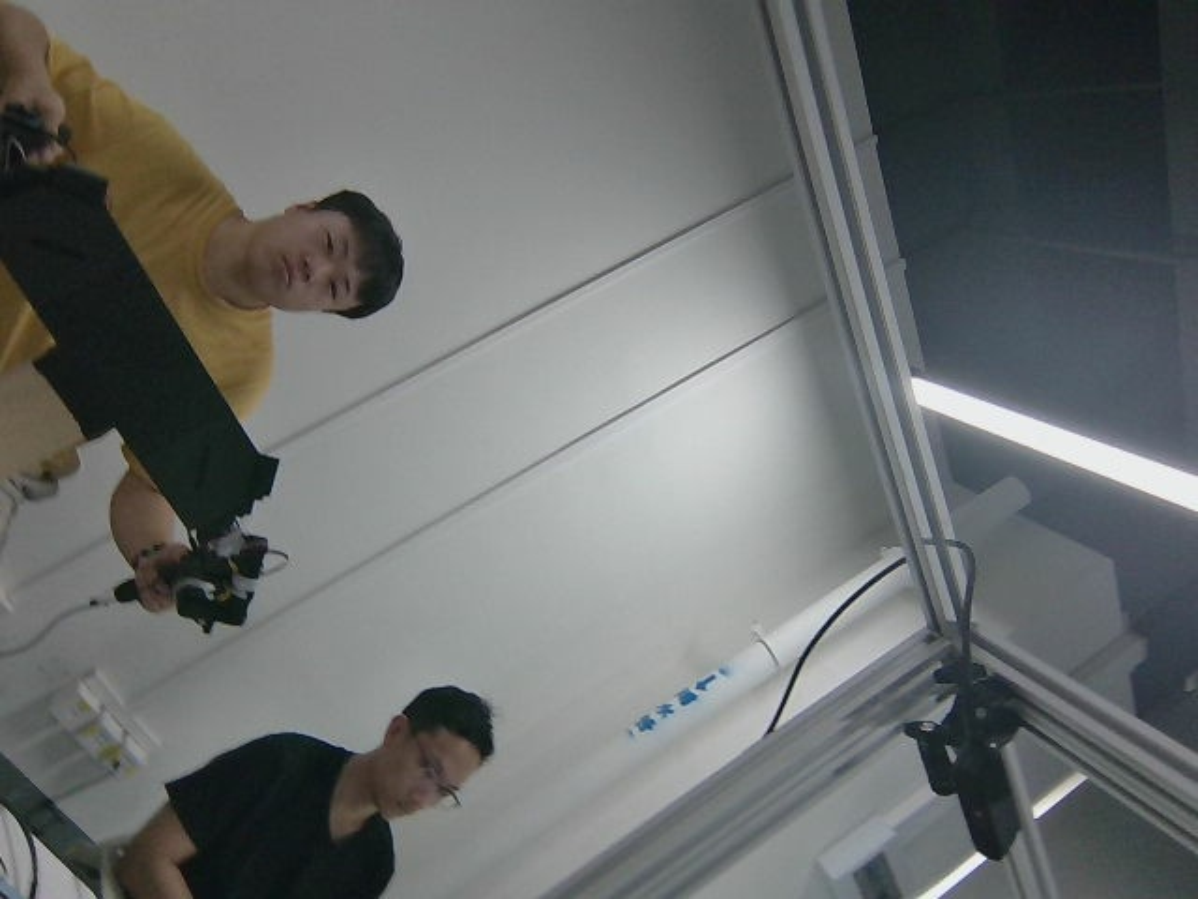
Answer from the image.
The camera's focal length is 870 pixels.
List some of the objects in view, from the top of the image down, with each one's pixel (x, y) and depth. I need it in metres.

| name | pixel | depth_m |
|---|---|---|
| white pipe | [757, 663] | 2.770 |
| white wall socket | [88, 708] | 2.341 |
| black camera mount | [961, 755] | 0.583 |
| black cloth | [257, 815] | 1.628 |

